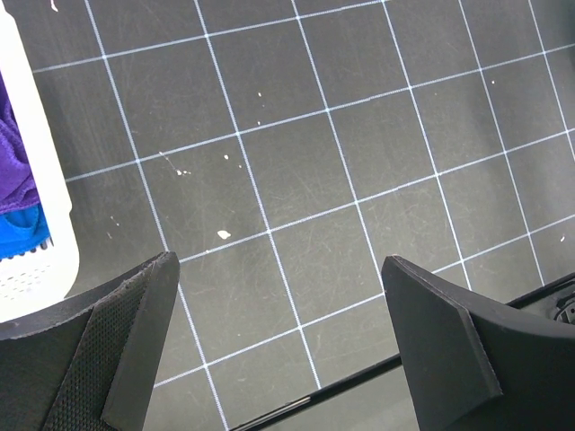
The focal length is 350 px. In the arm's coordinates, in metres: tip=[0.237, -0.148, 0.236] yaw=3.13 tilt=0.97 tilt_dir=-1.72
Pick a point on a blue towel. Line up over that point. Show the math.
Blue towel: at (24, 231)
Where the gripper would land: (239, 251)
Offset right in the picture ~ -0.186 m
Offset up in the picture ~ 0.018 m
Picture right, in the arm's axes = (cos(yaw), sin(yaw)) = (cos(3.13), sin(3.13)) = (-1.000, 0.012)
Picture up, in the arm's axes = (-sin(yaw), cos(yaw)) = (-0.012, -1.000)
Move = offset right * picture right + offset up * picture up = -0.186 * (-1.000, 0.012) + 0.018 * (-0.012, -1.000) = (0.186, -0.020) m
New position = tip + move = (0.237, -0.148) + (0.186, -0.020) = (0.423, -0.168) m
Distance to move = sqrt(0.186**2 + (-0.020)**2) = 0.187 m
Already lined up (within 0.02 m)? 0.187 >= 0.02, so no
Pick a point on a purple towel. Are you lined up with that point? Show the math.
Purple towel: at (19, 193)
Where the gripper would land: (239, 251)
Offset right in the picture ~ -0.184 m
Offset up in the picture ~ 0.048 m
Picture right, in the arm's axes = (cos(yaw), sin(yaw)) = (cos(3.13), sin(3.13)) = (-1.000, 0.012)
Picture up, in the arm's axes = (-sin(yaw), cos(yaw)) = (-0.012, -1.000)
Move = offset right * picture right + offset up * picture up = -0.184 * (-1.000, 0.012) + 0.048 * (-0.012, -1.000) = (0.183, -0.050) m
New position = tip + move = (0.237, -0.148) + (0.183, -0.050) = (0.420, -0.198) m
Distance to move = sqrt(0.183**2 + (-0.050)**2) = 0.190 m
Lined up (within 0.02 m)? 0.190 >= 0.02, so no
